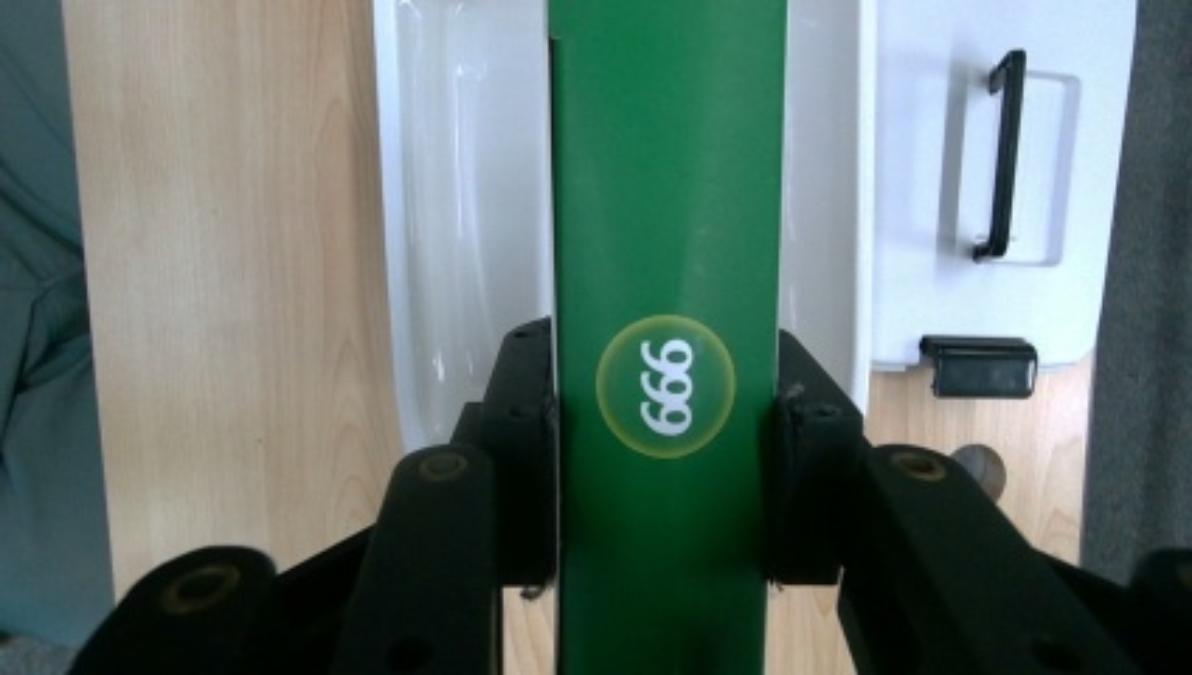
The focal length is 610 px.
true width of the black latch located at (988, 367): 3.4 cm
camera range to the black latch located at (988, 367): 34.4 cm
